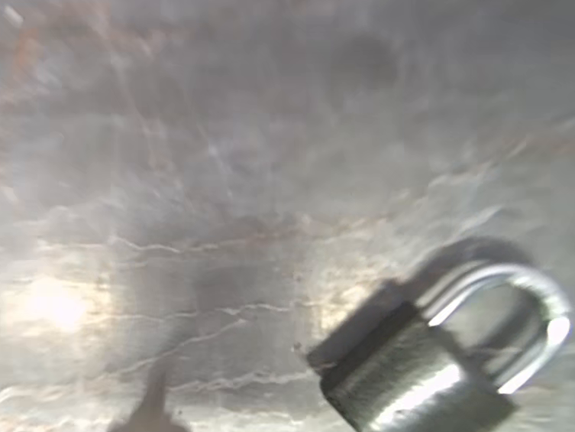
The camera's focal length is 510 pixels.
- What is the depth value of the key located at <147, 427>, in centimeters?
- Looks like 13.4cm.
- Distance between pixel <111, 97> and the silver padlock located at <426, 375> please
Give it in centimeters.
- Somewhere around 9.2cm.
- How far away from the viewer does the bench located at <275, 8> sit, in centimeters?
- Close to 11.6cm.
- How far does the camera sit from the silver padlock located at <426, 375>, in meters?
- Depth: 0.126m.
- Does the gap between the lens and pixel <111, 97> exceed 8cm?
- Yes.
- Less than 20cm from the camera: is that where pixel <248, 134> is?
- Yes.
